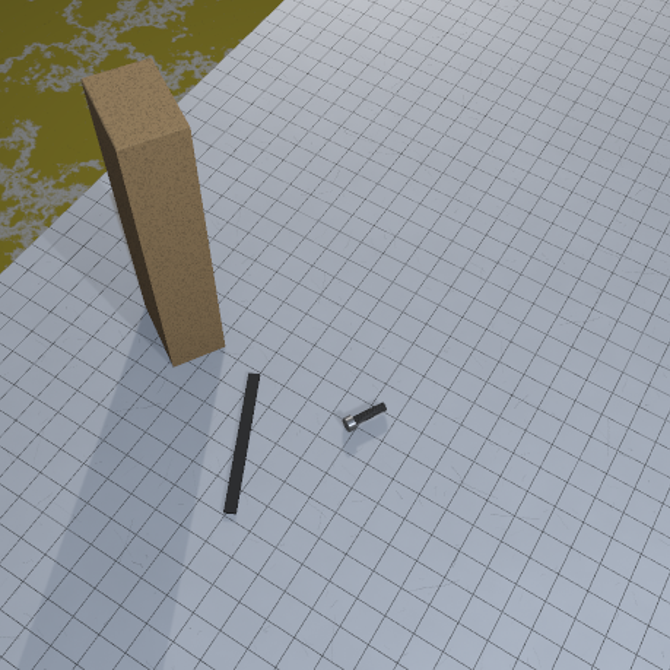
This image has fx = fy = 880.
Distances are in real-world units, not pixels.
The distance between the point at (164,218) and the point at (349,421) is 22.0 centimeters.
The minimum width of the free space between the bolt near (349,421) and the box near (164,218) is 11.9 centimeters.
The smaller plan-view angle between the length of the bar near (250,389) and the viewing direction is 4°.
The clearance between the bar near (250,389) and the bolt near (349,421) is 7.1 centimeters.
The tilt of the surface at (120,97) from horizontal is 0°.
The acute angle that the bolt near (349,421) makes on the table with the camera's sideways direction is 29°.
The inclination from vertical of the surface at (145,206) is 0°.
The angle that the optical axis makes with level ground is 58°.
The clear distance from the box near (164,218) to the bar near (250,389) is 3.3 centimeters.
